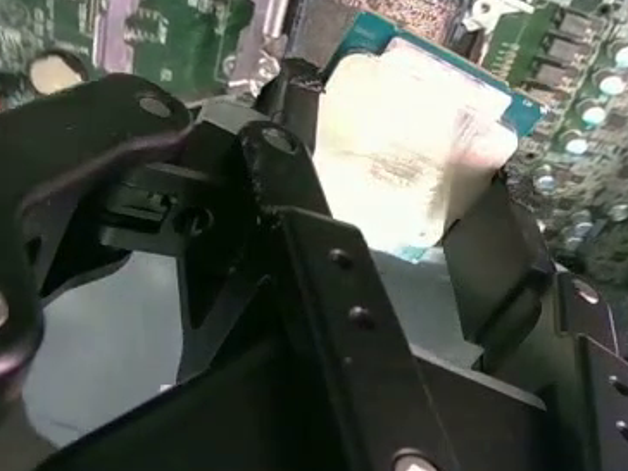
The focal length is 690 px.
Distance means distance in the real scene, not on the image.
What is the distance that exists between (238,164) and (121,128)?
20 mm

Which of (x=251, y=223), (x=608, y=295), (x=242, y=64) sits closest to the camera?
(x=251, y=223)

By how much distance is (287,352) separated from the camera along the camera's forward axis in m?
0.079

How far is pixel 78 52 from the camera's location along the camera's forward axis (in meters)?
0.265

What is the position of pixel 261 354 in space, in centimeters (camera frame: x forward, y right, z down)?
(7.8, -0.6, 1.3)

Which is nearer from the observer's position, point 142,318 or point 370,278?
point 370,278

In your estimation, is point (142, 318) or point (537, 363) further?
point (142, 318)

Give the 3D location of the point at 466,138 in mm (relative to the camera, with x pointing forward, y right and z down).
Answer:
(141, 32, -20)

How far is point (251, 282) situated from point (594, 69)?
0.689 ft

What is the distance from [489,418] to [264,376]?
0.098 feet

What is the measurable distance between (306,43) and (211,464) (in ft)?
0.681

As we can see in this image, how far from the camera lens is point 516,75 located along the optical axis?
0.258 meters

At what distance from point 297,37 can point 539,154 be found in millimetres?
112

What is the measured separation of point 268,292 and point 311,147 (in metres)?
0.042

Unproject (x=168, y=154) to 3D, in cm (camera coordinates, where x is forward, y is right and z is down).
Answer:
(10.2, -2.1, -1.2)

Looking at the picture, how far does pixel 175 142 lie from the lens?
101 mm

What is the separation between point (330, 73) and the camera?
133 millimetres

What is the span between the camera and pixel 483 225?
5.69 inches

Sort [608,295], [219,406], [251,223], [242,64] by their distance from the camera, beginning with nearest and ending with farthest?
[219,406], [251,223], [242,64], [608,295]

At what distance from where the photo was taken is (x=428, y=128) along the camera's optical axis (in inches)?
5.50

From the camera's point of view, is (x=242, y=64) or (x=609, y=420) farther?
(x=242, y=64)

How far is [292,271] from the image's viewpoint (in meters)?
0.082

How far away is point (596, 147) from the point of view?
27.6 centimetres
